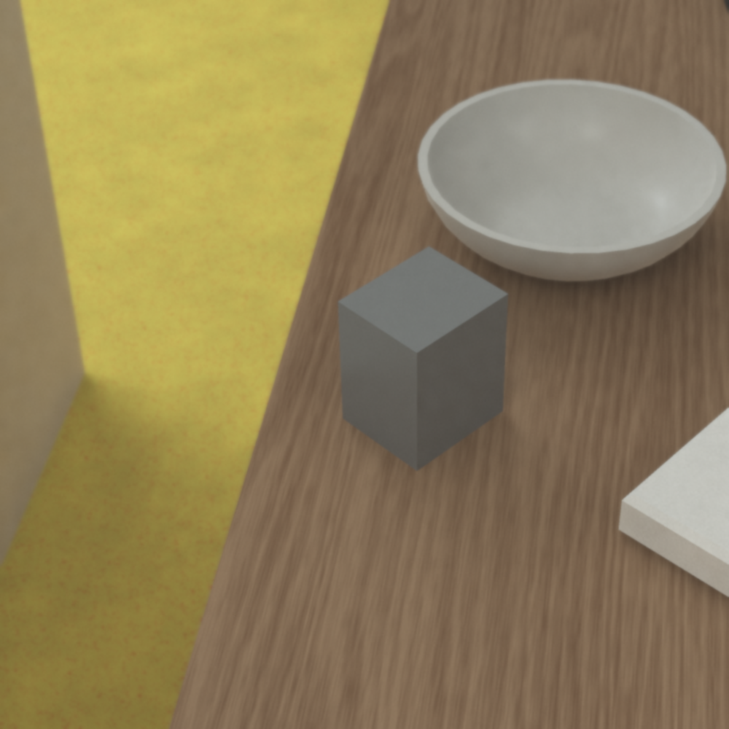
Tell me if the block at [423, 356] would slide into a 90 mm opening without touching the sides. (yes/no)
yes

Compute the depth of the bowl at [571, 177] in camera coordinates. Use mm. Just the number.
566

camera to the block at [423, 356] distance pls
Use mm. Just the number.
442

